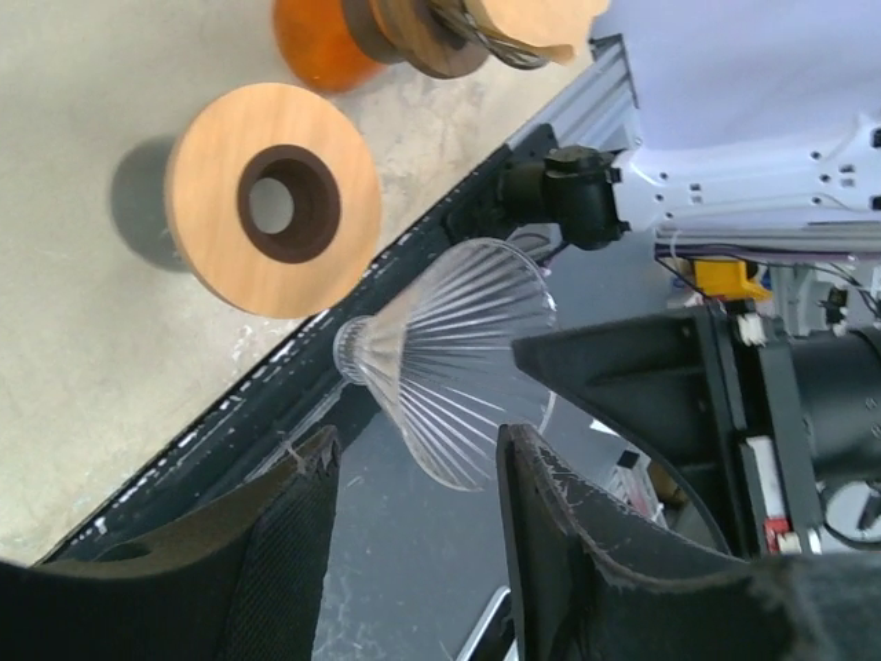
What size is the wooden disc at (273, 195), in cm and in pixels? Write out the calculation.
Actual span ≈ 11.7 cm
Opposite edges: (273, 84), (273, 317)
Span in pixels = 317 - 84 = 233 px
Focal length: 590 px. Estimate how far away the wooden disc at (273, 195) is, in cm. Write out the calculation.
Depth = focal length * actual span / span in pixels = 590 * 11.7 / 233 = 29.6 cm
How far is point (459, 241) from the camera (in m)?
0.590
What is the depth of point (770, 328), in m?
0.206
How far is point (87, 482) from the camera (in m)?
0.383
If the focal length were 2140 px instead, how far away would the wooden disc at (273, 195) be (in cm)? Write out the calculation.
Depth = focal length * actual span / span in pixels = 2140 * 11.7 / 233 = 107.5 cm
